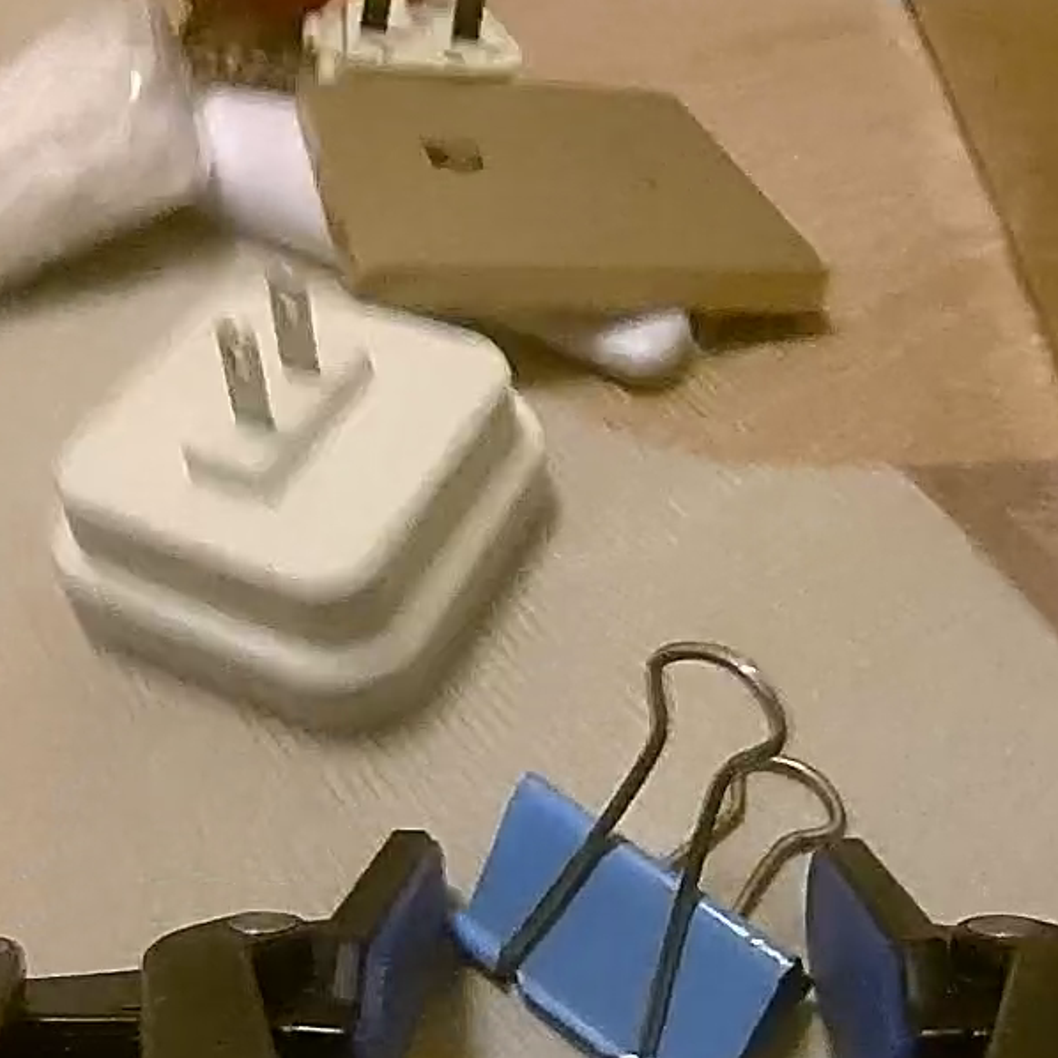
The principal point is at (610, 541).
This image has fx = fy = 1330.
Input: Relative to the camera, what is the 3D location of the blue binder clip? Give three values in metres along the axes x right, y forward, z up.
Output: 0.005, 0.149, -0.051
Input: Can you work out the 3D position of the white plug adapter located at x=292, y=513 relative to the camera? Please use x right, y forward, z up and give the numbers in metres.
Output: -0.046, 0.177, 0.005
